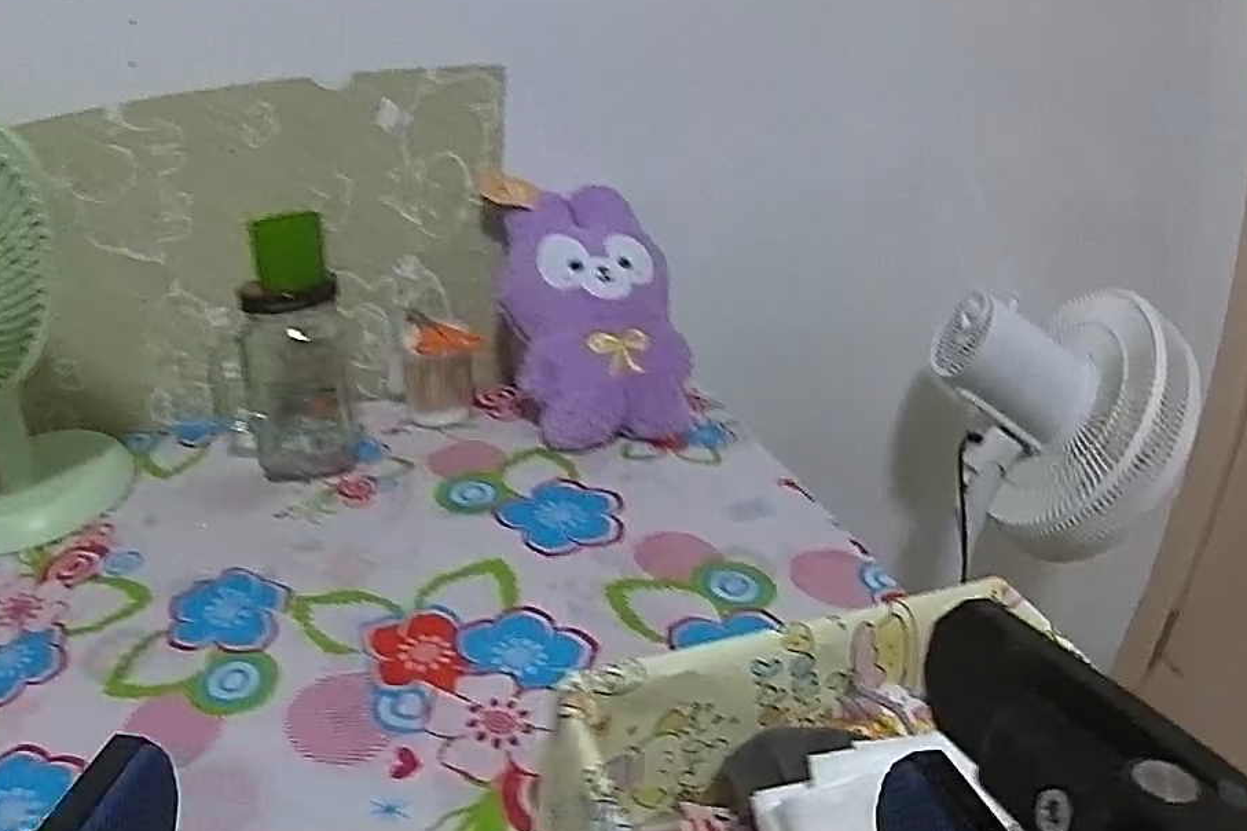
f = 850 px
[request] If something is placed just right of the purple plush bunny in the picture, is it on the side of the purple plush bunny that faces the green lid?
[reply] no
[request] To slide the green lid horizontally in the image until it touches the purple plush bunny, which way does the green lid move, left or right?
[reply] right
